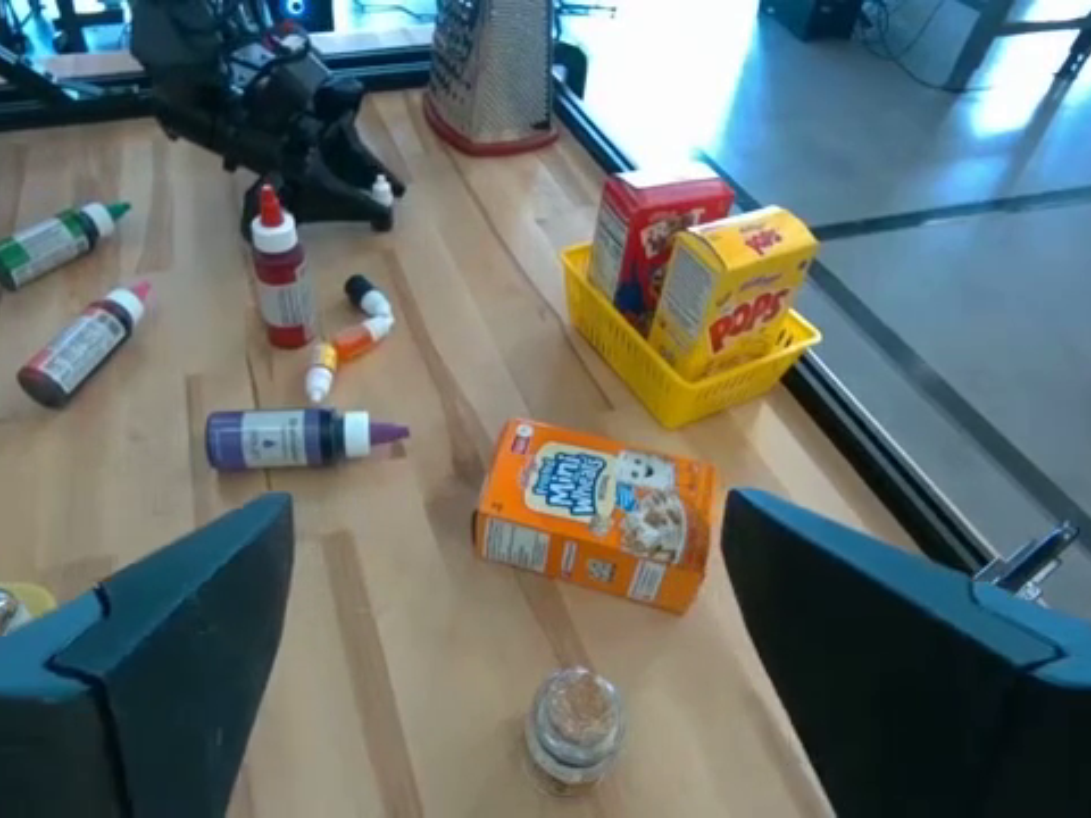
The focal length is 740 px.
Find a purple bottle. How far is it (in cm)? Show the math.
Location: (267, 439)
Edge pixels: (207, 441), (407, 434)
Span in the image = √((407 − 207)² + (441 − 434)²) = 200 px
Physical span ≈ 11.8 cm
Distance = focal length × physical span ÷ span in the image = 740 × 11.8 ÷ 200 = 43.7 cm
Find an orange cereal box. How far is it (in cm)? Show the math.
Location: (594, 503)
Edge pixels: (580, 583), (616, 442)
Span in the image = √((616 − 580)² + (583 − 442)²) = 146 px
Physical span ≈ 8.1 cm
Distance = focal length × physical span ÷ span in the image = 740 × 8.1 ÷ 146 = 41.1 cm
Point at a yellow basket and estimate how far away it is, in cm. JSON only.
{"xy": [676, 398], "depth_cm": 46.3}
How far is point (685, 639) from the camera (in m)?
0.39
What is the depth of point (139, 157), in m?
0.72
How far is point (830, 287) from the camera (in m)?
2.00
